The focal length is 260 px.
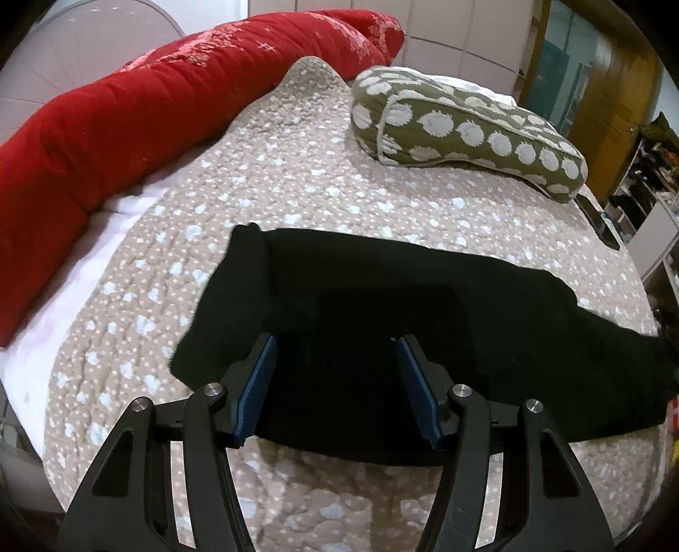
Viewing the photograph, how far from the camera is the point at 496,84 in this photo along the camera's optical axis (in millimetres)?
1276

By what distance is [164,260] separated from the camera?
0.634 feet

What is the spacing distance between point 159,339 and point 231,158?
0.796ft

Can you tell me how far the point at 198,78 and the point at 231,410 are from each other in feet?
1.25

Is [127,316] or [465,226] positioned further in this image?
[465,226]

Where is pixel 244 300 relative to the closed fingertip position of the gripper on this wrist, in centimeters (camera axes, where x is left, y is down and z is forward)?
(5.9, -2.0, 3.2)

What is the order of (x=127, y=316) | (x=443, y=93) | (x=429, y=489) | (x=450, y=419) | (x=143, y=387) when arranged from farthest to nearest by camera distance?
(x=443, y=93), (x=127, y=316), (x=143, y=387), (x=429, y=489), (x=450, y=419)

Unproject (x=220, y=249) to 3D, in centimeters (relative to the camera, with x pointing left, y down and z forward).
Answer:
(9.8, -2.4, 20.5)

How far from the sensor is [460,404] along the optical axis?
6.9cm

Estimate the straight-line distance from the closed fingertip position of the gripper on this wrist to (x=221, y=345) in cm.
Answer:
7.3

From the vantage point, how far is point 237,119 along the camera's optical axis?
326 mm

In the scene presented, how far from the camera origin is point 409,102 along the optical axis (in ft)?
0.80

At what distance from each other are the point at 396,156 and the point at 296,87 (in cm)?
24.9

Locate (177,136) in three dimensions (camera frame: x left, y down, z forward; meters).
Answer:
(0.213, -0.190, 0.265)

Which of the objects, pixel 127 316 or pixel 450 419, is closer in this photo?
pixel 450 419

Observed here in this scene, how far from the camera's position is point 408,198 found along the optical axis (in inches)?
10.65

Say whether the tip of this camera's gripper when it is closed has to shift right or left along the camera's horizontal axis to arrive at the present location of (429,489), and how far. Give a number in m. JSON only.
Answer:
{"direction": "right", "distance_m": 0.056}

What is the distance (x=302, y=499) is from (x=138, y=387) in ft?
0.43

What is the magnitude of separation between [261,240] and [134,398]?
0.15m

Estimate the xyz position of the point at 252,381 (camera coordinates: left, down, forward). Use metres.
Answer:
(0.030, 0.037, 0.085)

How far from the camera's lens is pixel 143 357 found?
0.479 ft

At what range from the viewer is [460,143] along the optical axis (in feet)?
0.88

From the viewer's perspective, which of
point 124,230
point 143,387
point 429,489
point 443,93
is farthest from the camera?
point 443,93

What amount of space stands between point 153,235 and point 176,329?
101mm

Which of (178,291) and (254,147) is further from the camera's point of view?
(254,147)

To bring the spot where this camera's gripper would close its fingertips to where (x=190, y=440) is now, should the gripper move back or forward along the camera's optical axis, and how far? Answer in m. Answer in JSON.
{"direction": "back", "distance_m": 0.078}

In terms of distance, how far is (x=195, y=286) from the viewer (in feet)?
0.61
